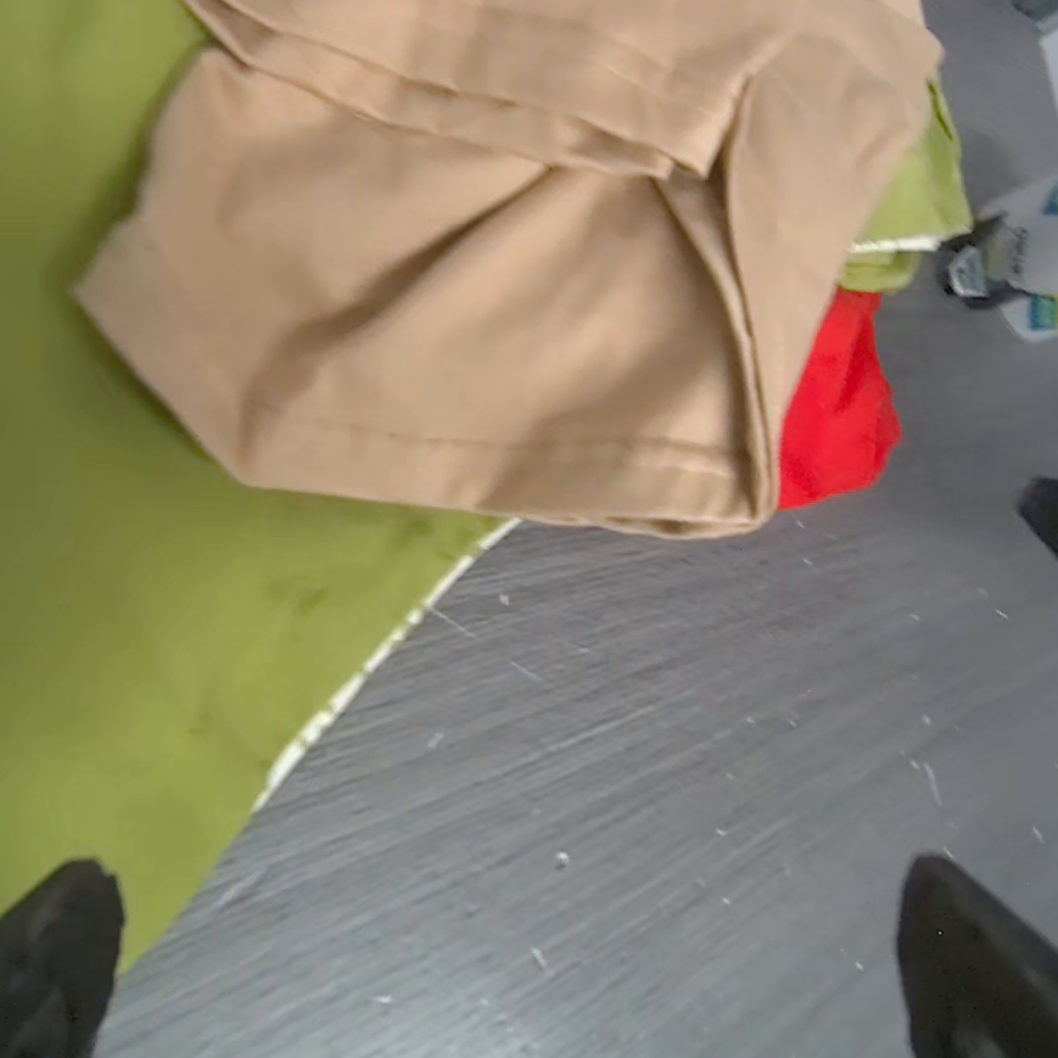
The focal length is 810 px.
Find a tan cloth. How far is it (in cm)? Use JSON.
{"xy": [543, 119], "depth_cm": 19.3}
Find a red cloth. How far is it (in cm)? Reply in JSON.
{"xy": [844, 429], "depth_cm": 32.3}
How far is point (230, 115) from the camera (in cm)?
18.7
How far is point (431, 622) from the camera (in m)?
0.228
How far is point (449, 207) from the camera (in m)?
0.200
